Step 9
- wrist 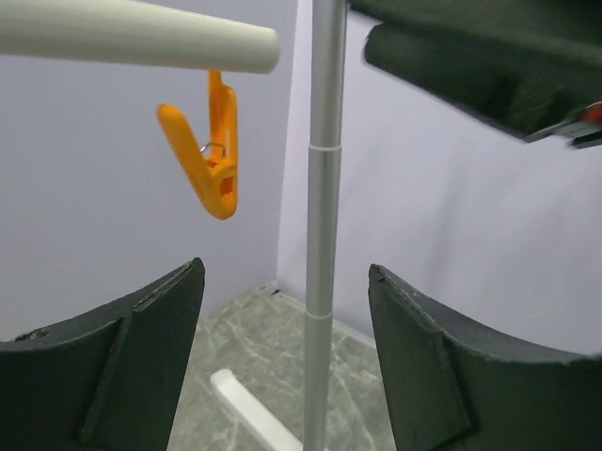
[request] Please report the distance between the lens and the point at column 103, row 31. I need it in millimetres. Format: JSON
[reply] {"value_mm": 99}
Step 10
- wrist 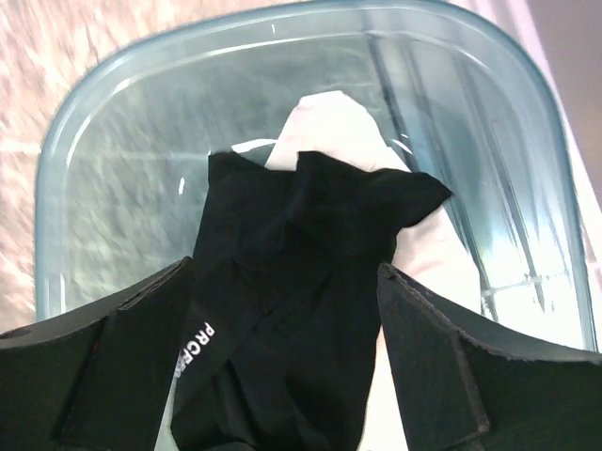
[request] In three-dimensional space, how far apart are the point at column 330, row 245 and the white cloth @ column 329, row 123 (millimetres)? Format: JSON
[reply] {"value_mm": 77}
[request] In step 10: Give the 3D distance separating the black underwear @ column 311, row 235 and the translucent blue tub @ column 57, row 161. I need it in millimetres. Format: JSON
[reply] {"value_mm": 140}
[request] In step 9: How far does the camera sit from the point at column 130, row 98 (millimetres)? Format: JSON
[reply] {"value_mm": 447}
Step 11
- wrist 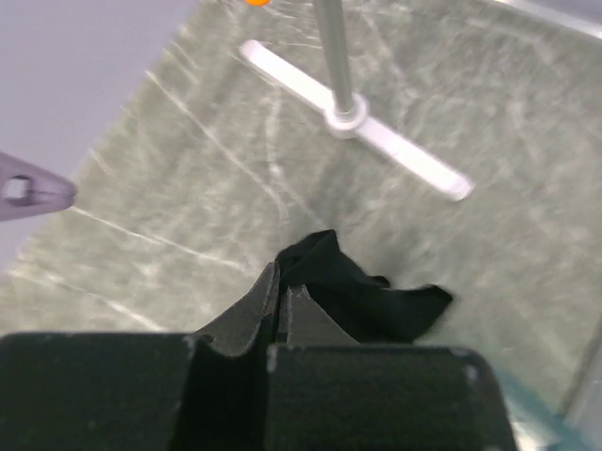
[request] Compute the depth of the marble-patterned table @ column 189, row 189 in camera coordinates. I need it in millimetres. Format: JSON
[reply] {"value_mm": 523}
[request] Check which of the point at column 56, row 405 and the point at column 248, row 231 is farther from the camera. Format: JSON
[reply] {"value": "point at column 248, row 231"}
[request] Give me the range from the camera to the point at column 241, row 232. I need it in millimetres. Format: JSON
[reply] {"value_mm": 498}
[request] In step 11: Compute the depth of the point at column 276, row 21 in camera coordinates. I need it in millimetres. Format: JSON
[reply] {"value_mm": 566}
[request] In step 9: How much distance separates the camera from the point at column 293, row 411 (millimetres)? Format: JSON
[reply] {"value_mm": 505}
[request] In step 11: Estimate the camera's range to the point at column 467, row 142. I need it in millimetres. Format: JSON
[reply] {"value_mm": 483}
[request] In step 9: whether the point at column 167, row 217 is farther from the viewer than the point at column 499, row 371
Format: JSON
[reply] {"value": true}
